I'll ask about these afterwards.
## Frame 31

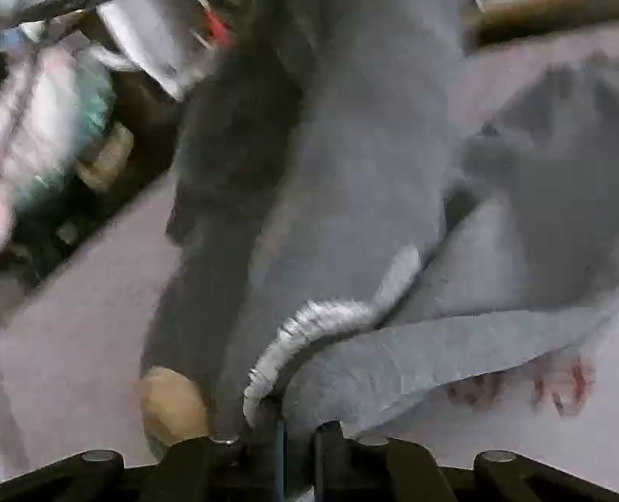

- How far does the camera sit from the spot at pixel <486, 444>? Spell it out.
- Nineteen centimetres.
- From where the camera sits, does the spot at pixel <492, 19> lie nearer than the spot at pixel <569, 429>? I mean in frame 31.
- No.
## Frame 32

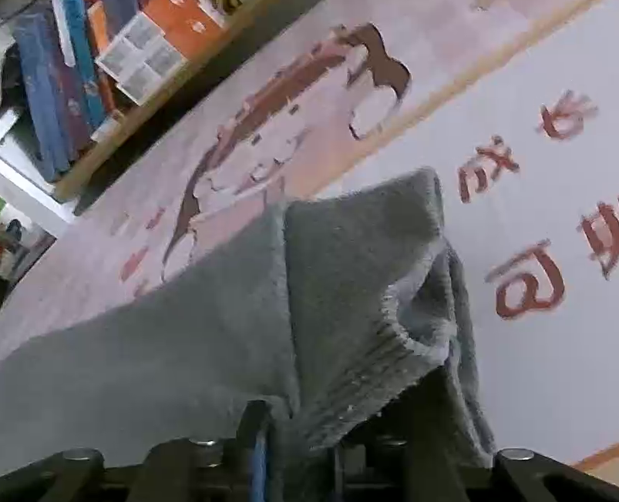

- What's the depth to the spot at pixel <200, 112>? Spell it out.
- Fifty-nine centimetres.
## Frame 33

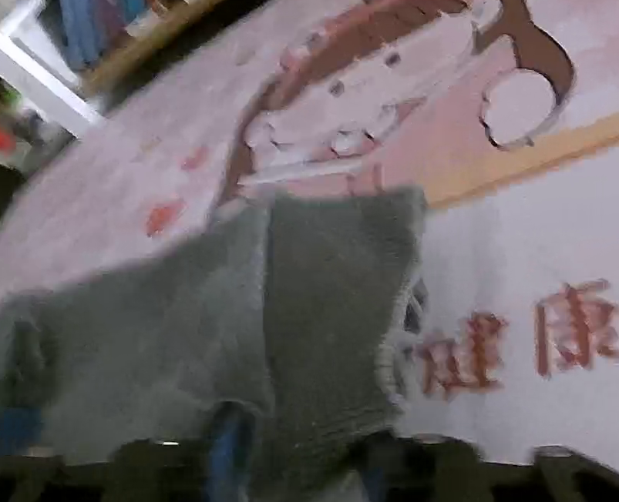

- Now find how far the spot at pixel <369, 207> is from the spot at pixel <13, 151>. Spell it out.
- Eighty-three centimetres.
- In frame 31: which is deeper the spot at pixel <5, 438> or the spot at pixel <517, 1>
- The spot at pixel <517, 1>.
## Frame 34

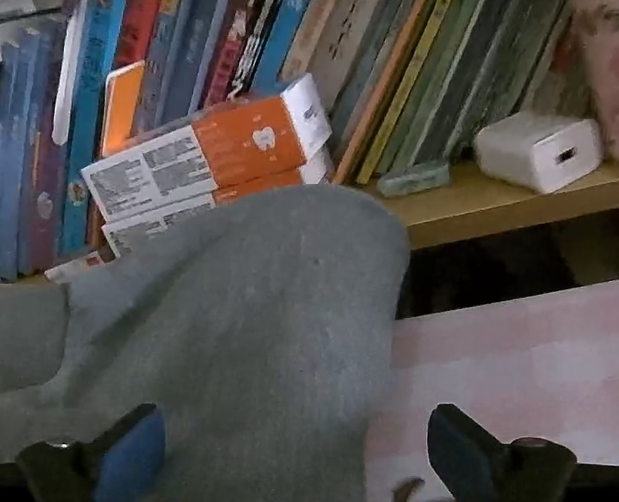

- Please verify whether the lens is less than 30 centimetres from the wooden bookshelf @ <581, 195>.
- Yes.
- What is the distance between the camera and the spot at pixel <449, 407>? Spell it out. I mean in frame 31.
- Twenty-one centimetres.
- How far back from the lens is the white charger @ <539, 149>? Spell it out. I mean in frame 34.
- Twenty-five centimetres.
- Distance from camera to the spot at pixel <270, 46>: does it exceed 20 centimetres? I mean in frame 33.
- Yes.
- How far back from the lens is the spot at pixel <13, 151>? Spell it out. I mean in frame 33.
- Eighty-one centimetres.
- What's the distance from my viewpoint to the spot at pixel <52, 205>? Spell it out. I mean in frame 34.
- Forty-three centimetres.
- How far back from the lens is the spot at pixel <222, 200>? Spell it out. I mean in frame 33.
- Thirty-two centimetres.
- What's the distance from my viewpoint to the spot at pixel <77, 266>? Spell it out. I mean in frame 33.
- Forty-two centimetres.
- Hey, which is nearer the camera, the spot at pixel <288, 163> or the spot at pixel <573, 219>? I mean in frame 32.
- The spot at pixel <573, 219>.
